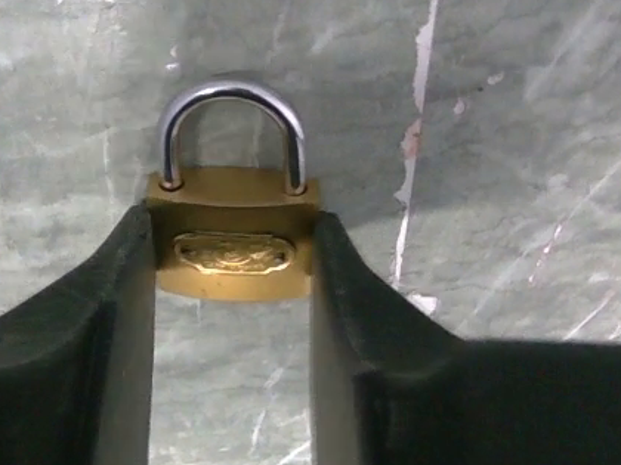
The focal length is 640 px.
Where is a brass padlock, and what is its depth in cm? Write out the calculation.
Pixel: (232, 211)
Edges: (148, 190), (318, 190)
Apparent size = 318 - 148 = 170 px
Physical size: about 3.6 cm
Depth = focal length * physical size / apparent size = 640 * 3.6 / 170 = 13.6 cm
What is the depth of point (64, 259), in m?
0.161
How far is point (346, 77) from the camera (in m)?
0.127
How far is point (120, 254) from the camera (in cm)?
11.2
